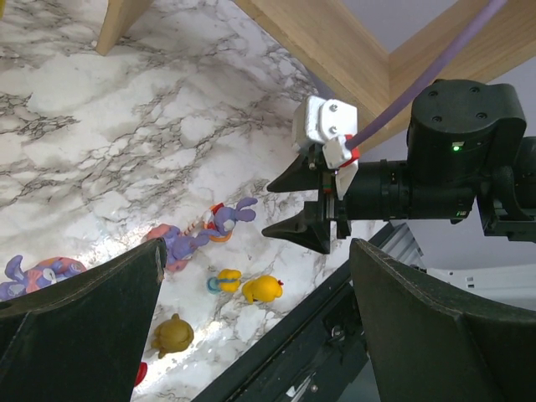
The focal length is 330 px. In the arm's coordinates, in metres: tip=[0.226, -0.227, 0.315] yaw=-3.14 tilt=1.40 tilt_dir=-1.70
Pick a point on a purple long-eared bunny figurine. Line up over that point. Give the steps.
Purple long-eared bunny figurine: pixel (48, 271)
Spot straight below the gripper: (104, 322)
Error right in the picture ≈ -0.067 m
Error up in the picture ≈ 0.035 m
Picture right, in the arm's axes = (cos(yaw), sin(yaw)) = (cos(-3.14), sin(-3.14)) = (-1.000, -0.002)
Picture up, in the arm's axes = (-sin(yaw), cos(yaw)) = (0.002, -1.000)
Move = error right × picture right + error up × picture up = -0.067 × (-1.000, -0.002) + 0.035 × (0.002, -1.000) = (0.067, -0.035) m
Target = tip + move = (0.226, -0.227) + (0.067, -0.035) = (0.293, -0.262) m
Length of the move = √(0.067² + (-0.035)²) = 0.076 m
Lined up already (within 0.02 m)? 0.076 ≥ 0.02, so no
